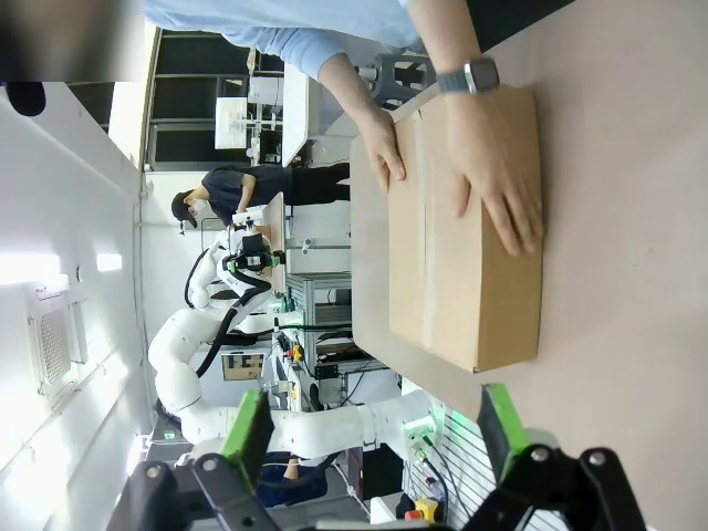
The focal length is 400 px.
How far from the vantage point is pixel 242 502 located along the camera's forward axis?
0.269 feet

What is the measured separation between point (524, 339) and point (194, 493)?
435 millimetres

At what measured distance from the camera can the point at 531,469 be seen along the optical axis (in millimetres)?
90

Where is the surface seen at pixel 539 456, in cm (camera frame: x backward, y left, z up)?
(-9.3, -5.1, -4.8)

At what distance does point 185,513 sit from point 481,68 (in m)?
0.42

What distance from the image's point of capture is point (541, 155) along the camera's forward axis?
1.383ft

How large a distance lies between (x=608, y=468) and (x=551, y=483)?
0.053 ft

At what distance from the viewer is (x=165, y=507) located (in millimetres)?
81

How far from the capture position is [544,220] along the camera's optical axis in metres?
0.43

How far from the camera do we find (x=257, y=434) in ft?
0.40

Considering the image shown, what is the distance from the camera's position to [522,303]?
438 millimetres

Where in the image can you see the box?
(464, 298)

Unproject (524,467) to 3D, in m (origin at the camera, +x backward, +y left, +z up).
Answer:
(-0.090, -0.046, -0.049)

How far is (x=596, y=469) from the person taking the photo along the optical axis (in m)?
0.08
